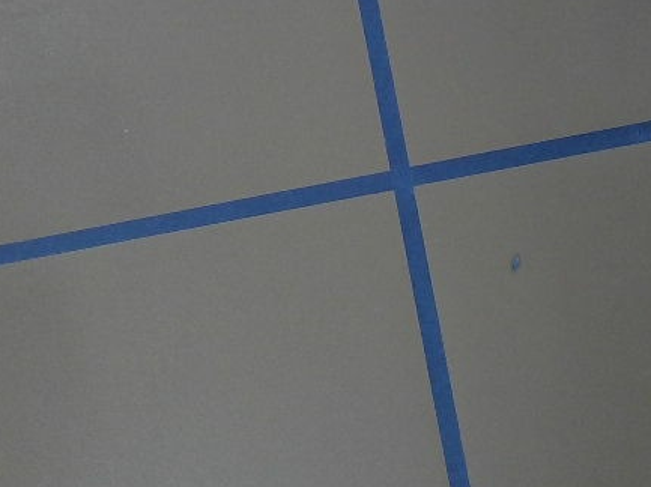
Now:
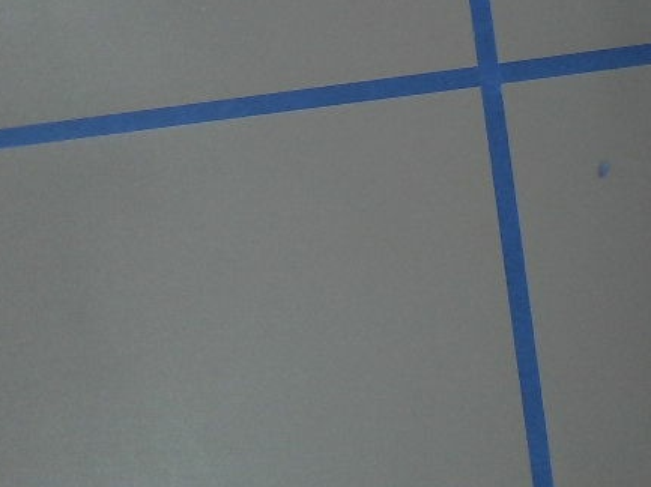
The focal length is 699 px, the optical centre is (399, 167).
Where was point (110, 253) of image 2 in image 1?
[46, 372]
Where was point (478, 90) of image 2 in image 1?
[392, 194]
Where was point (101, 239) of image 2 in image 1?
[37, 359]
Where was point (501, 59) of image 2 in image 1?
[412, 163]
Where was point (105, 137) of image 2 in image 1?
[37, 259]
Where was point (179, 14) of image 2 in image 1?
[102, 136]
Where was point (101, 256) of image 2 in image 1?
[37, 375]
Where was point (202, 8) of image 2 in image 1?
[124, 130]
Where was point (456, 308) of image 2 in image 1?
[383, 408]
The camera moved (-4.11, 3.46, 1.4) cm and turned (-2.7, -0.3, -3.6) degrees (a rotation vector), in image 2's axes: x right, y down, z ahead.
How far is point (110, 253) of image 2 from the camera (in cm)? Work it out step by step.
In image 1: (46, 372)
Lens distortion: small
Without the rotation = (46, 372) rotated by (2.7, 0.3, 3.6) degrees = (44, 314)
Parallax in x = 44 - 110 = -66 px
Pixels from centre = 44 - 399 = -355 px
Depth = (focal length × move right - pixels from centre × move ahead) / parallax = (699 × (-4.11) - (-355) × 1.4) / (-66) = (-2872.89 - (-497)) / (-66) = -2375.89 / (-66) = 36.0 cm
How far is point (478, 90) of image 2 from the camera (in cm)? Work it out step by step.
In image 1: (392, 194)
Lens distortion: small
Without the rotation = (392, 194) rotated by (2.7, 0.3, 3.6) degrees = (395, 161)
Parallax in x = 395 - 478 = -83 px
Pixels from centre = 395 - 399 = -4 px
Depth = (focal length × move right - pixels from centre × move ahead) / parallax = (699 × (-4.11) - (-4) × 1.4) / (-83) = (-2872.89 - (-5.6)) / (-83) = -2867.29 / (-83) = 34.5 cm
